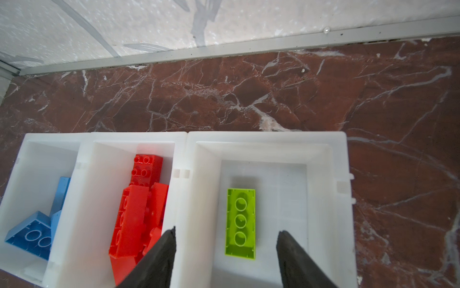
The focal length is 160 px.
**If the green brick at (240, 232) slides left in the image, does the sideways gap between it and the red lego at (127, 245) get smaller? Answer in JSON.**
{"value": "yes"}

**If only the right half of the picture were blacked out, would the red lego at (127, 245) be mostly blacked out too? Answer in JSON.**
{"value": "no"}

